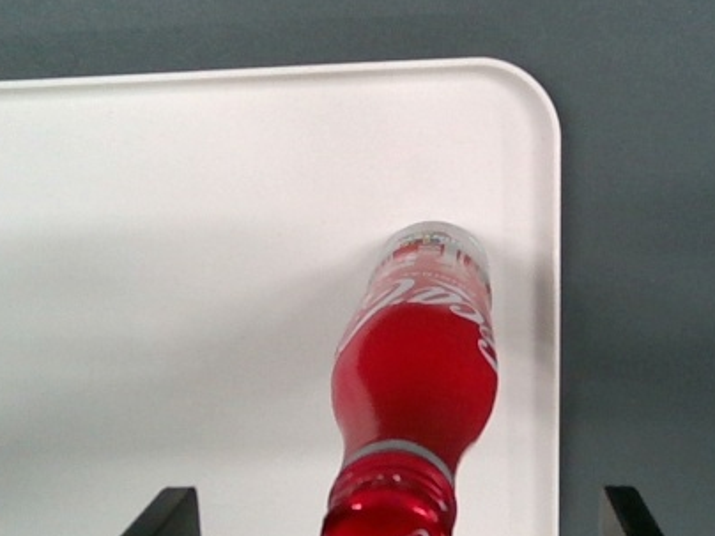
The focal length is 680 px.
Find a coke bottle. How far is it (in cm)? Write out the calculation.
Pixel: (413, 374)
Opposite edges: (332, 410), (488, 420)
Size in pixels = √((488 − 332)² + (420 − 410)²) = 156 px
Actual size ≈ 4.3 cm
Depth = focal length × actual size / size in pixels = 680 × 4.3 / 156 = 18.7 cm
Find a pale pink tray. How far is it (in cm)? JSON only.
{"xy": [128, 285], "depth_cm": 32.0}
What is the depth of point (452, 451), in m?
0.168
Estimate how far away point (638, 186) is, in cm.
30.3
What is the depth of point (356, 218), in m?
0.308
